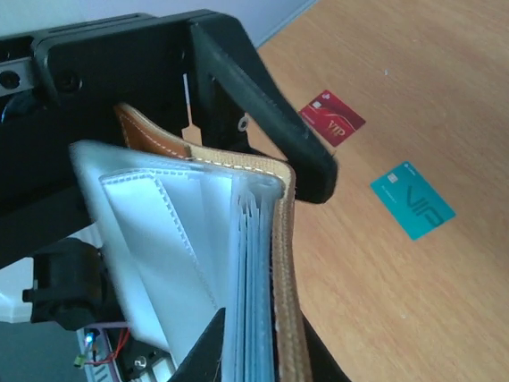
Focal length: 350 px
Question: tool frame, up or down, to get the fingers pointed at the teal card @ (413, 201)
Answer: You'd move down.

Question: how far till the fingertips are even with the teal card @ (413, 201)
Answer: About 0.284 m, forward only.

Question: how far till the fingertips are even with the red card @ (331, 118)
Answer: About 0.408 m, forward only.

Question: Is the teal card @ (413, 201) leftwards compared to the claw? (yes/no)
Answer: No.

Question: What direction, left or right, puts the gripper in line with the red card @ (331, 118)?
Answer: Easy: right.

